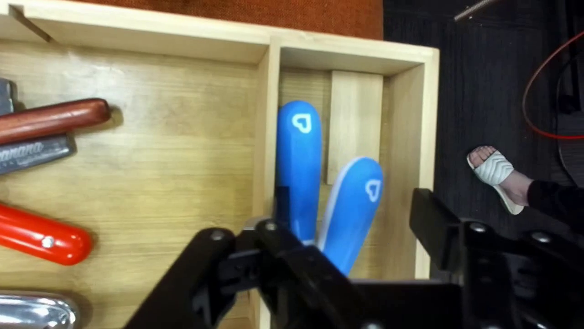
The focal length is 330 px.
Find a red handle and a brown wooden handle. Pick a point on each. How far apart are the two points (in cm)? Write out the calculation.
Red handle: at (41, 236), depth ≈ 16.0 cm
Brown wooden handle: at (55, 120), depth ≈ 15.3 cm
Gap across the image ≈ 5.6 cm
Depth gap = 16.0 − 15.3 = 0.7 cm
Distance = √(gap across the image² + depth gap²) = √(5.6² + 0.7²) = 5.6 cm
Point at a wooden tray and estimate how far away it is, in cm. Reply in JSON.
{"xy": [429, 114], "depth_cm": 17.3}
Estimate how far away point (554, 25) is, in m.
1.095
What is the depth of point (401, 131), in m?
0.188
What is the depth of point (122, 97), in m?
0.174
